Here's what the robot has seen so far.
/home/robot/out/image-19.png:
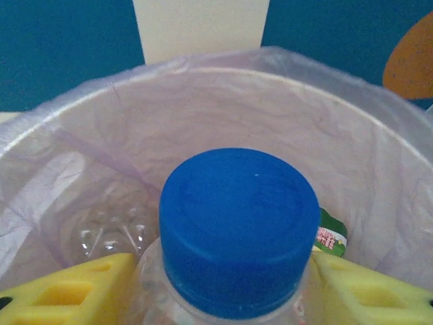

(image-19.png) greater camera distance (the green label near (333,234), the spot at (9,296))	The green label near (333,234).
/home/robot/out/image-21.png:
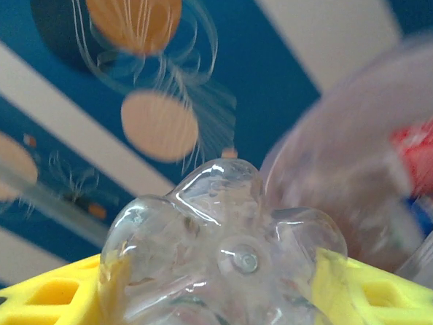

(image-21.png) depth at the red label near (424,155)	239 mm.
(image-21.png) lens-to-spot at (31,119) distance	655 mm.
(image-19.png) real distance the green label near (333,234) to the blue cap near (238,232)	178 mm.
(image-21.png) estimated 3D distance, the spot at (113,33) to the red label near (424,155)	464 mm.
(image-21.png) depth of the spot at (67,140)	680 mm.
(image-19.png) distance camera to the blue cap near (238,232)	70 mm.
